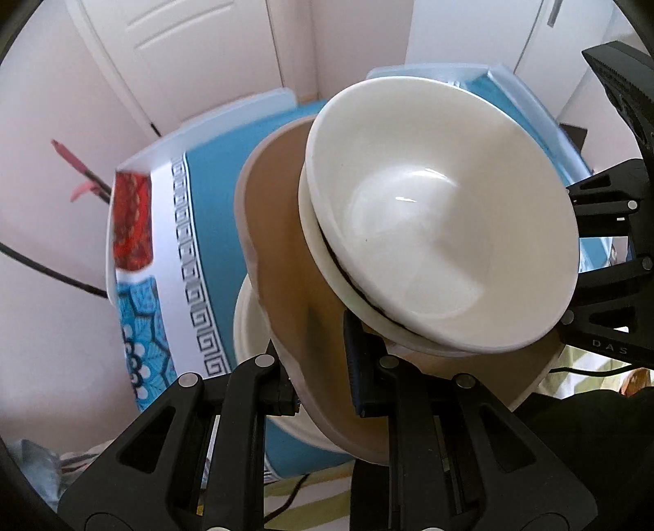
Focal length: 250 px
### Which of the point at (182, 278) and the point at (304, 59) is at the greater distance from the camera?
the point at (304, 59)

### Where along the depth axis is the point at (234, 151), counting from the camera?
Estimated at 29.8 centimeters.

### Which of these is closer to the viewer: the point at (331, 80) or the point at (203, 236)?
The point at (203, 236) is in front.

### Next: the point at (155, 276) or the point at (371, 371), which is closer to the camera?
Going with the point at (371, 371).

